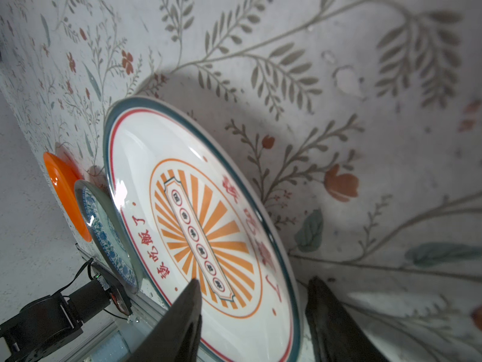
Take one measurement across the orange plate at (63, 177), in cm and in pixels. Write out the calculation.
Physical size: about 14.2 cm
Edge pixels: (53, 154), (91, 240)
Apparent size = sqrt((91 - 53)^2 + (240 - 154)^2) = 94 px
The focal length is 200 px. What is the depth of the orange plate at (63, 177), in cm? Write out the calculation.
Distance = focal length * physical size / apparent size = 200 * 14.2 / 94 = 30.2 cm
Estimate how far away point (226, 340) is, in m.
0.153
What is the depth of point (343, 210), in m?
0.075
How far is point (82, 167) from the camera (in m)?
0.282
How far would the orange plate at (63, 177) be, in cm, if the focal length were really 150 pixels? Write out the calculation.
Distance = focal length * physical size / apparent size = 150 * 14.2 / 94 = 22.7 cm
